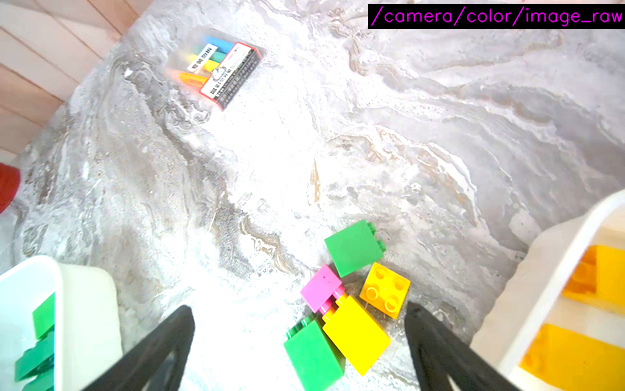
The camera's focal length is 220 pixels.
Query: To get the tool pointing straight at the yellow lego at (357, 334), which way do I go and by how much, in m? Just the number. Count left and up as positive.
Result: [-0.05, -0.07]
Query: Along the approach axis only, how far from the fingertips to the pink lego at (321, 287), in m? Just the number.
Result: 0.06
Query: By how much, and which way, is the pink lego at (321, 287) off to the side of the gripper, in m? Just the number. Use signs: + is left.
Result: -0.02
